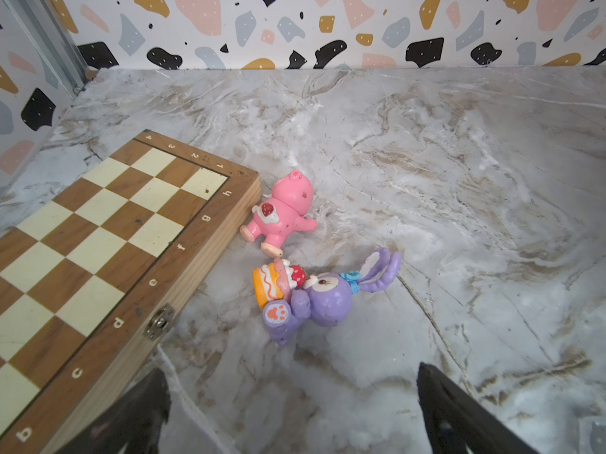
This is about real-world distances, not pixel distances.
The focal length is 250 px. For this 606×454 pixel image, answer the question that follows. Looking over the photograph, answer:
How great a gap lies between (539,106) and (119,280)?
475mm

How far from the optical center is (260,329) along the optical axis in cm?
16.2

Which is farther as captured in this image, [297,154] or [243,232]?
[297,154]

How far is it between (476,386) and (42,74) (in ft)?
1.854

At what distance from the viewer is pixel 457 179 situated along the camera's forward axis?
0.251 meters

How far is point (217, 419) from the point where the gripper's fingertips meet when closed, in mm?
74

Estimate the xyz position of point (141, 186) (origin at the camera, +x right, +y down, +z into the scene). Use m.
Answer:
(-0.121, -0.028, 0.187)

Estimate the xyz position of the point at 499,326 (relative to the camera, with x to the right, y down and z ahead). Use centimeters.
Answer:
(12.9, 6.2, 17.1)

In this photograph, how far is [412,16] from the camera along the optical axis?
380 mm

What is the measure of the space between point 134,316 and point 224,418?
7.1 cm

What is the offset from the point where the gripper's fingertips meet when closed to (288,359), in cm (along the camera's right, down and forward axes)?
(-0.6, 2.2, 5.9)

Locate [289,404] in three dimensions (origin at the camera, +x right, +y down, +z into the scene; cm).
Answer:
(-0.8, 9.3, 14.0)

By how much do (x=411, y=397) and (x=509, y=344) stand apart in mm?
75

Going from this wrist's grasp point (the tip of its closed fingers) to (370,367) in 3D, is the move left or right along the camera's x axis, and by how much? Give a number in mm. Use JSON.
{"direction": "right", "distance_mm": 44}

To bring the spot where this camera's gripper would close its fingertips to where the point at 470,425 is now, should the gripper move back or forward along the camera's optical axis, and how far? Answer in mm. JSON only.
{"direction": "back", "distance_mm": 28}

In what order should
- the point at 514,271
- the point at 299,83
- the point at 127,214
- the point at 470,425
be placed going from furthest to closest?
the point at 299,83
the point at 514,271
the point at 127,214
the point at 470,425

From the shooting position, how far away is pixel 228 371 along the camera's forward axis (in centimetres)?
14.7

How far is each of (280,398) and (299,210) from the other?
116mm

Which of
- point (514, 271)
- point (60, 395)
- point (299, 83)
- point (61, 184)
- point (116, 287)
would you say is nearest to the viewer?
point (60, 395)

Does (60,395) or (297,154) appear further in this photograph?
(297,154)

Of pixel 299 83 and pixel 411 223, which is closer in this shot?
pixel 411 223

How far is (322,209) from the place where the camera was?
223 mm

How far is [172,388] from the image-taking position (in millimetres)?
141

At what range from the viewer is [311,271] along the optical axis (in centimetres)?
18.8

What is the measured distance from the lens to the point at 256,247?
196 mm

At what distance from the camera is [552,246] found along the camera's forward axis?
21.0cm

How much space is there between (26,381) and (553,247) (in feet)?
1.143
